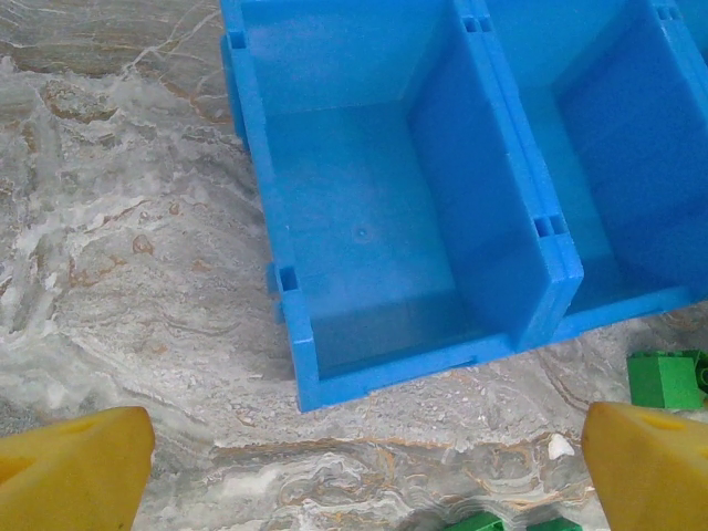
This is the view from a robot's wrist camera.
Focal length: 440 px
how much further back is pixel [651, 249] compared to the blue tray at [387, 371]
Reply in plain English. It's 8.0cm farther away.
